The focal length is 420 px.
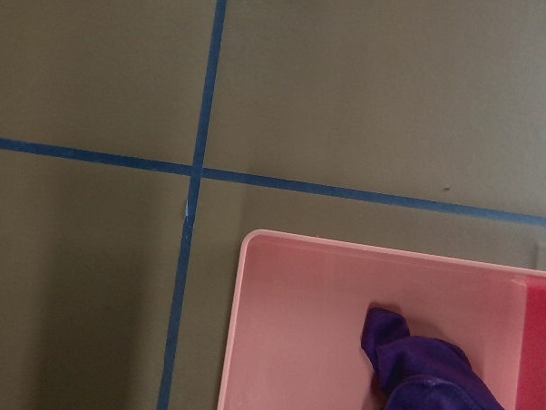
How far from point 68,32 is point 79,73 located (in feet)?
0.14

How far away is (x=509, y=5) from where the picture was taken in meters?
0.46

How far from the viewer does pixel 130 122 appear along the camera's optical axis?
16.03 inches

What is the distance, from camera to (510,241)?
44.8 centimetres

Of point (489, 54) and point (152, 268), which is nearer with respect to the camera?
point (152, 268)

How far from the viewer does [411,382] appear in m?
0.36

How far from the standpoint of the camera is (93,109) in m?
0.40

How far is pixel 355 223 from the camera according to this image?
42.9cm

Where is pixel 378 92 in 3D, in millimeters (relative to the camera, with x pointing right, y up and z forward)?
(111, 119, 440)

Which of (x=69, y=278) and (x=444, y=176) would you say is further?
(x=444, y=176)

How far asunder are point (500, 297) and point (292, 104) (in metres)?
0.30

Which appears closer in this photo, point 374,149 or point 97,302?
point 97,302

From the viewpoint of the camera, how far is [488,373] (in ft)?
1.42

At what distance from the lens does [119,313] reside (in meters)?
0.40

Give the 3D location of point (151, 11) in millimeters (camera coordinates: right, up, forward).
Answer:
(-121, 192, 415)

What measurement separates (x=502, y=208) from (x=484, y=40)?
185 mm

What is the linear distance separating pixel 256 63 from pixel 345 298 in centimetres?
25.5

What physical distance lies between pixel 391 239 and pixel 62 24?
389mm

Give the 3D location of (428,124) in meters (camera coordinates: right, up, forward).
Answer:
(0.165, 0.085, 0.444)

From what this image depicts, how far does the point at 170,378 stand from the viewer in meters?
0.40

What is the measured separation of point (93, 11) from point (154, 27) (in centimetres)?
5.9
